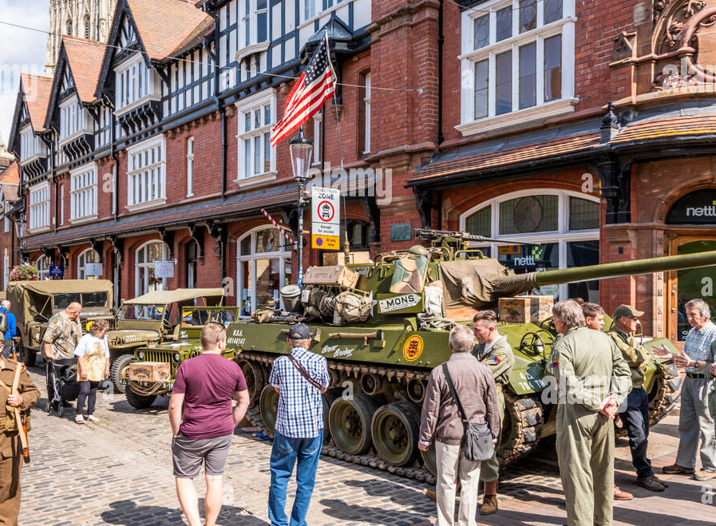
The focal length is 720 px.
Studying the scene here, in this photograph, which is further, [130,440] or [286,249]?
[286,249]

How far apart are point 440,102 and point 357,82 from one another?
296 cm

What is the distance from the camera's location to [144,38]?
1045 inches

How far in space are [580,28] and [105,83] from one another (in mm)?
23443

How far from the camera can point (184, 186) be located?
80.9 feet

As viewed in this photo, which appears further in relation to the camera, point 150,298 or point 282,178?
point 282,178

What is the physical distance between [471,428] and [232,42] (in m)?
18.9

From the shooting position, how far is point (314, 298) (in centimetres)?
1005

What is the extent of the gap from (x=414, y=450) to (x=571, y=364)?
2.75 metres

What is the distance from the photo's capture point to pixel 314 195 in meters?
13.6

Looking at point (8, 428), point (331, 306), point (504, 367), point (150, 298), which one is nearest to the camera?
point (8, 428)

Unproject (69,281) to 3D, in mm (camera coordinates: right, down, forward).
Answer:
(-7369, 461, 18308)

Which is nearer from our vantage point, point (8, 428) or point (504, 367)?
point (8, 428)

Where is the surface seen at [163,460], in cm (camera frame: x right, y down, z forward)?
(-231, 233, 864)

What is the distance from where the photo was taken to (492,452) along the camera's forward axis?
5572 millimetres

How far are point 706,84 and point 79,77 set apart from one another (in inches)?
1161

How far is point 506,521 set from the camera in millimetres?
6377

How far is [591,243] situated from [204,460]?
841 cm

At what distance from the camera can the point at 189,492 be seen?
18.3 ft

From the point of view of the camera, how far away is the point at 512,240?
43.6ft

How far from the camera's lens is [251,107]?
822 inches

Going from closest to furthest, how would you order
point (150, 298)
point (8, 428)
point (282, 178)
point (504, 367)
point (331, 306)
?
point (8, 428), point (504, 367), point (331, 306), point (150, 298), point (282, 178)

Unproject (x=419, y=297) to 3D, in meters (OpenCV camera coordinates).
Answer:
(0.72, 0.40, 8.51)
